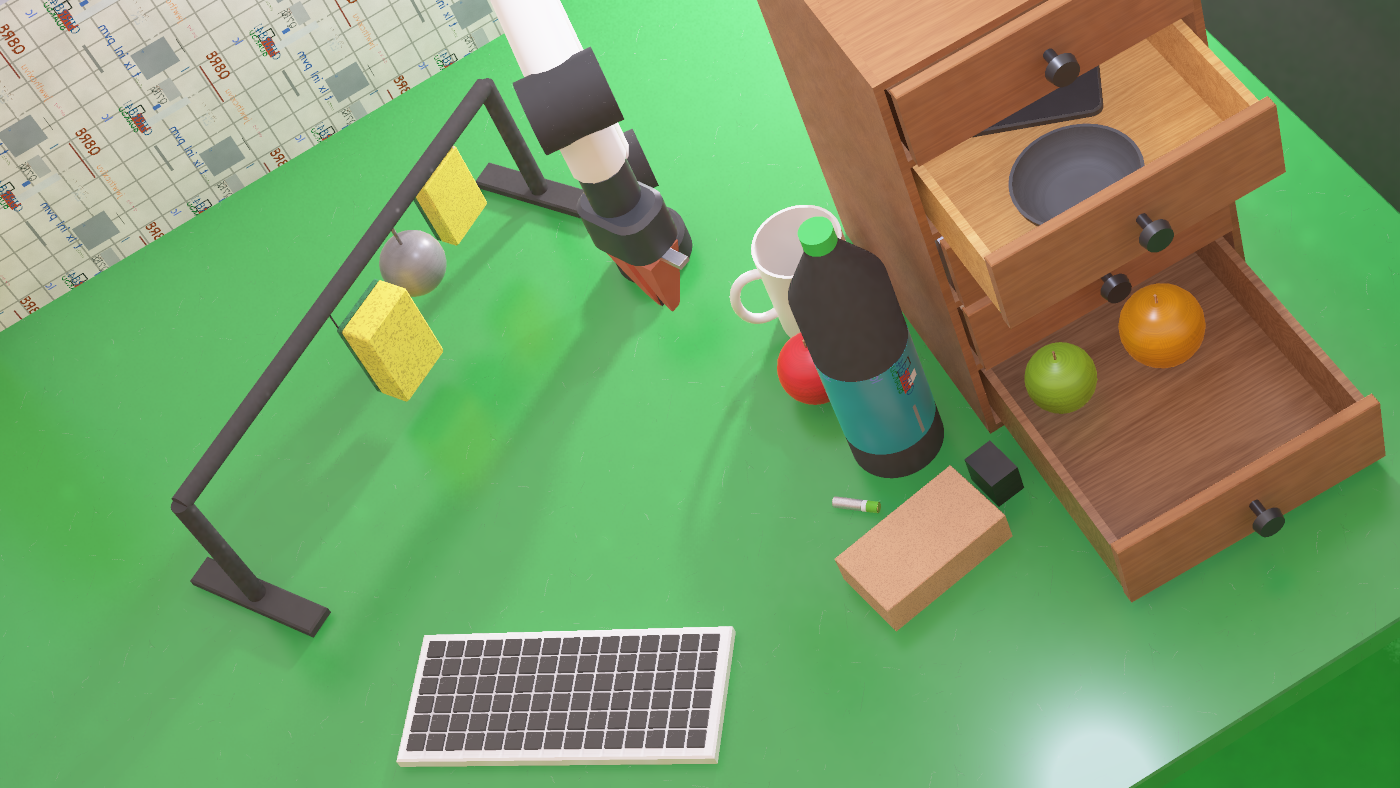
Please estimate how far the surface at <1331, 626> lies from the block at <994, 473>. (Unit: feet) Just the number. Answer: 1.1
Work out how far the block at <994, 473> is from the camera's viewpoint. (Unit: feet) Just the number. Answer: 6.9
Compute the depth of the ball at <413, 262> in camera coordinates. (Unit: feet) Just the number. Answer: 7.6
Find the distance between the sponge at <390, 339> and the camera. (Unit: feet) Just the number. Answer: 7.5
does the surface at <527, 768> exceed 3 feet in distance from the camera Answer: yes
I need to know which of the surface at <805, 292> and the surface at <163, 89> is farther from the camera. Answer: surface at <163, 89>
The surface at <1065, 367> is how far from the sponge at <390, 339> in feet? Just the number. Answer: 2.1
